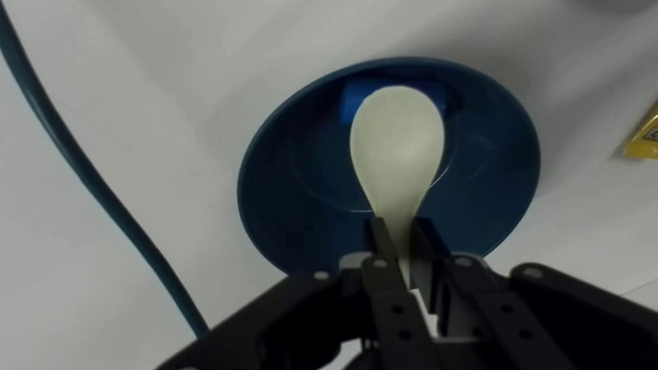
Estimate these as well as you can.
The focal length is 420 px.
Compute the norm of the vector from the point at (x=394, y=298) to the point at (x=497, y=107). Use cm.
The real-world distance between the point at (x=394, y=298) and the point at (x=497, y=107) is approximately 16.6 centimetres.
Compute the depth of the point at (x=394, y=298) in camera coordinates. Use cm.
The distance between the lens and the point at (x=394, y=298) is 10.1 centimetres.
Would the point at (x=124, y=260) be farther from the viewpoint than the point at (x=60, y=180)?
Yes
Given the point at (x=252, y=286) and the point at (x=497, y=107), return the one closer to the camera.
For the point at (x=252, y=286) versus the point at (x=497, y=107), closer to the camera is the point at (x=497, y=107).
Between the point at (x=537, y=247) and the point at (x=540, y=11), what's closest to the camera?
Of the point at (x=537, y=247) and the point at (x=540, y=11), the camera is closer to the point at (x=540, y=11).
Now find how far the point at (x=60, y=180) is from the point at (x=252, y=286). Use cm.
The distance separating the point at (x=252, y=286) and the point at (x=60, y=180) is roughly 18.0 centimetres.
